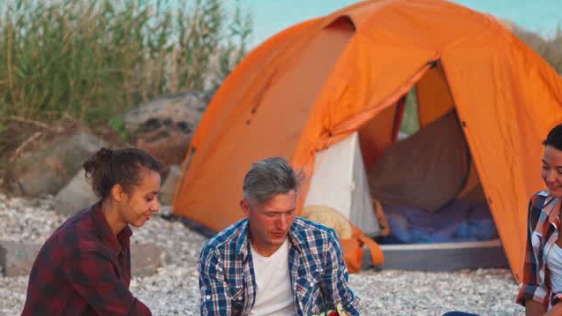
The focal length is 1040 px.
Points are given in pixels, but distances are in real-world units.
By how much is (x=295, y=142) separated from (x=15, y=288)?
2071mm

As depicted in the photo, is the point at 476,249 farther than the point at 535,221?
Yes

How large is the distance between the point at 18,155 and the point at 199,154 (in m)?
1.82

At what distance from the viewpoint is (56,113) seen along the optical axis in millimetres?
9230

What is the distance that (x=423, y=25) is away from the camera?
736 cm

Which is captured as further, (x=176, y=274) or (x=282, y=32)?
(x=282, y=32)

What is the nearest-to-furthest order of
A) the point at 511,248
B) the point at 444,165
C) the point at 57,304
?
the point at 57,304 < the point at 511,248 < the point at 444,165

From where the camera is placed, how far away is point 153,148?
352 inches

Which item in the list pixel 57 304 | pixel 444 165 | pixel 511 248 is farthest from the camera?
pixel 444 165

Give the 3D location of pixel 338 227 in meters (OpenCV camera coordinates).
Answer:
(0.39, 0.47, 7.00)

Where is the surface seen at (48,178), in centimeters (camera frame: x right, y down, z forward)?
(-196, 18, 878)

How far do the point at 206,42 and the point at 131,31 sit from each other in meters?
0.89

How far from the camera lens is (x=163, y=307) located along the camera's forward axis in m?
6.17

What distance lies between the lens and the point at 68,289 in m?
3.86

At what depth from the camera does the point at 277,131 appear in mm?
7297

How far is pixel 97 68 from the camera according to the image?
9.50m

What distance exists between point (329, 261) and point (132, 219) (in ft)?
2.88

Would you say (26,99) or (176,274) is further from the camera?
(26,99)

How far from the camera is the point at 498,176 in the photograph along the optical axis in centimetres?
692

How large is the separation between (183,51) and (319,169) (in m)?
3.50

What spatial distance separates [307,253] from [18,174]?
5.17 m

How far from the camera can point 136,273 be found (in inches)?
274

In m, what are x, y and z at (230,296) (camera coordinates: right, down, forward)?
(-0.21, 0.56, 4.24)
